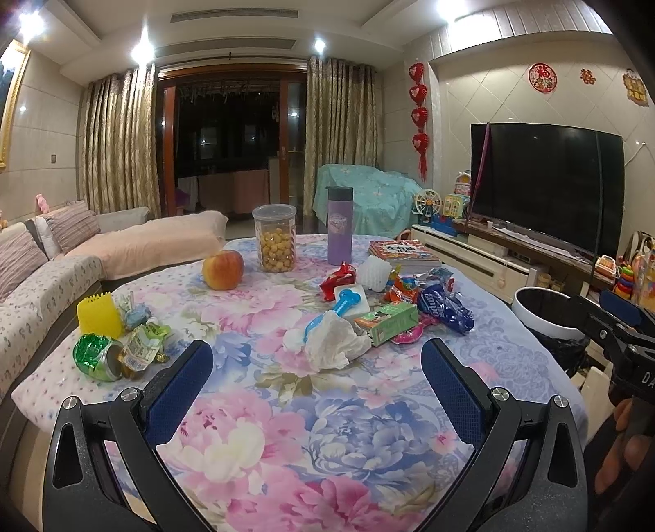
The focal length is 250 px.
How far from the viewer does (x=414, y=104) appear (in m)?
2.031

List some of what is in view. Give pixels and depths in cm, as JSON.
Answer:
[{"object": "floral table", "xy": [327, 429], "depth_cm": 21.1}]

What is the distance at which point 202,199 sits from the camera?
11.432 ft

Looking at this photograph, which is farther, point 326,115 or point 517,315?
point 326,115

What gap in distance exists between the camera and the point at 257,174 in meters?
3.588

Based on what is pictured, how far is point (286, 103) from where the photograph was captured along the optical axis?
8.053ft

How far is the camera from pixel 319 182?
8.631 ft

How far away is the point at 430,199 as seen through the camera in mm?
1955

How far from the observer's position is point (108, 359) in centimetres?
22.9

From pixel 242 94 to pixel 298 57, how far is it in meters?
1.106

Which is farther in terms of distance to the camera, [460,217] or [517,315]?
[460,217]

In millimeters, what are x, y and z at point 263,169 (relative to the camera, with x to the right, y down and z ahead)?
(-791, -1509, 3573)

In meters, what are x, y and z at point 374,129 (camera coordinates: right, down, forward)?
(0.724, -1.705, 2.702)

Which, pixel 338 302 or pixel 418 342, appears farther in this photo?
pixel 338 302

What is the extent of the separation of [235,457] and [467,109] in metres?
2.470

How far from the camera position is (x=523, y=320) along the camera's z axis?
0.342m

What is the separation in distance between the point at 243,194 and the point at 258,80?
1756 mm

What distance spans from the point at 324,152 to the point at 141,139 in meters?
2.040
